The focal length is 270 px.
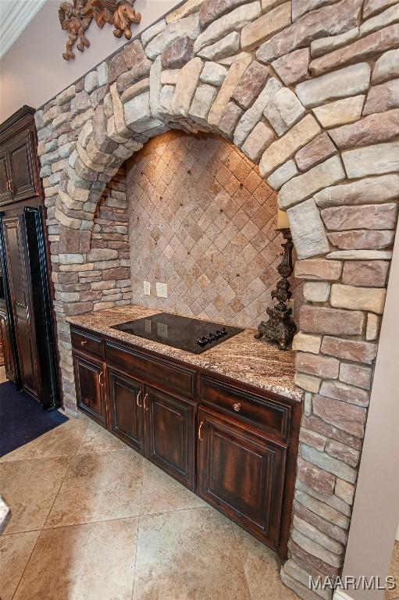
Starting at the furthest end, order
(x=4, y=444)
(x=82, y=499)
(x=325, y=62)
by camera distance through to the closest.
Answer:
1. (x=4, y=444)
2. (x=82, y=499)
3. (x=325, y=62)

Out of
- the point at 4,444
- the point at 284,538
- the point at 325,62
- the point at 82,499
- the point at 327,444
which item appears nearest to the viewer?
the point at 325,62

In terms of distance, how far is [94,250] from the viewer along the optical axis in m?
2.45

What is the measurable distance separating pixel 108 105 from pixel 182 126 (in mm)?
483

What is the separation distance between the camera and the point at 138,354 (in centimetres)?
177

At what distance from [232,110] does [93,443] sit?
8.32 feet

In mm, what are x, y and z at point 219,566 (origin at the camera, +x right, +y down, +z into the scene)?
(106, 1390, 1389)

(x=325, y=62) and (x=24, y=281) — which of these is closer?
(x=325, y=62)

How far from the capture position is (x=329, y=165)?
3.07 ft

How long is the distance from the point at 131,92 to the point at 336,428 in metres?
1.93

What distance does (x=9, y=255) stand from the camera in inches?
104

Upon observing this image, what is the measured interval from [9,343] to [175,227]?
2332mm

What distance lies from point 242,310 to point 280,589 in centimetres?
150

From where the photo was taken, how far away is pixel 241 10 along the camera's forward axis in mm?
1048

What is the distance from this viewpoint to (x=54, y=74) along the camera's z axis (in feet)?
6.55

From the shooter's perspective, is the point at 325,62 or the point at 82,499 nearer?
the point at 325,62

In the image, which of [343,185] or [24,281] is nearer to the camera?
[343,185]

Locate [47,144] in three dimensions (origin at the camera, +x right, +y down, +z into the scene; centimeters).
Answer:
(-122, -124, 213)

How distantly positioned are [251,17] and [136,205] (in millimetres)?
1754

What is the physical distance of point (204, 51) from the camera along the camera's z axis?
1.16 metres

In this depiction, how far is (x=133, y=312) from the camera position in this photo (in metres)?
2.47

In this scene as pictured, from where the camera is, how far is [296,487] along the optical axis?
3.92 ft

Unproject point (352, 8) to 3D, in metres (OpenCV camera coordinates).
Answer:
(0.48, -0.92, 0.84)
